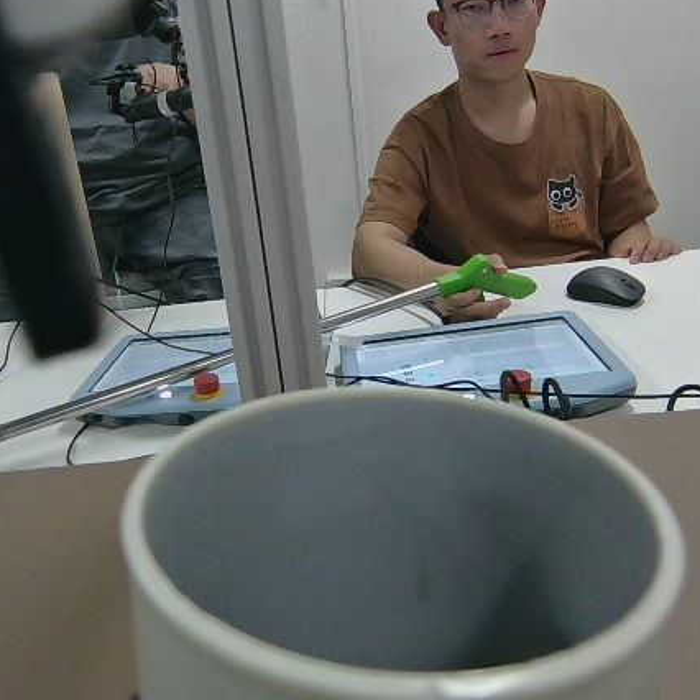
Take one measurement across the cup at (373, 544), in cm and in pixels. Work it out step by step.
Actual size: about 8.1 cm
Endpoints: (124, 544), (682, 544)
Size in pixels = 682 - 124 = 558 px
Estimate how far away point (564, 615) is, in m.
0.138
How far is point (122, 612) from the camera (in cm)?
43.2
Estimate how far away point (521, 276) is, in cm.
102.3
